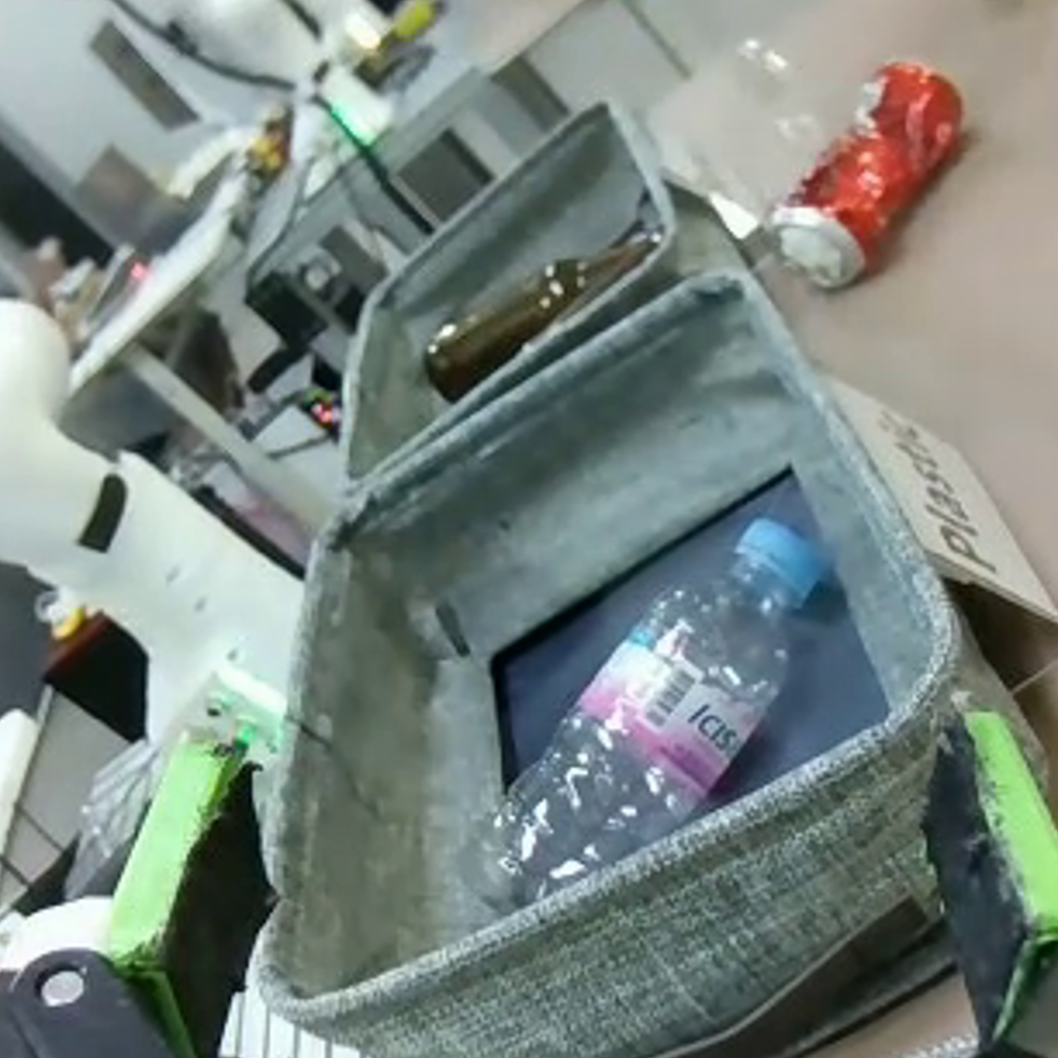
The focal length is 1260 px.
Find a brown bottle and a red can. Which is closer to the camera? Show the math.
Brown bottle: pixel (458, 340), depth ≈ 76.3 cm
Red can: pixel (834, 226), depth ≈ 57.3 cm
Compare the depths: 57.3 < 76.3
Closer to the camera: red can
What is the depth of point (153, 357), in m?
2.308
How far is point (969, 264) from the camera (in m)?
0.545
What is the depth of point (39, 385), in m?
0.856
